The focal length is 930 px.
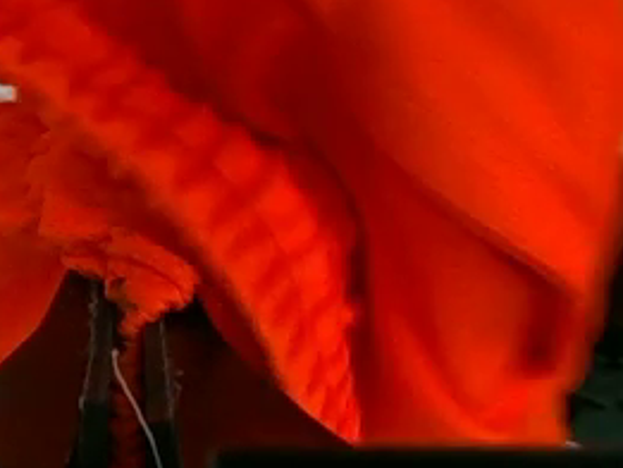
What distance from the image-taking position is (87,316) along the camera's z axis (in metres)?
0.11

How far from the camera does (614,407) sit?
52.6 cm

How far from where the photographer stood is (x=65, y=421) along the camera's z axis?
0.08 metres

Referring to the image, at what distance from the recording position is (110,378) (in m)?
0.09

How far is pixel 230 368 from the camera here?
0.10 m

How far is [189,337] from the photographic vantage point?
0.347 feet
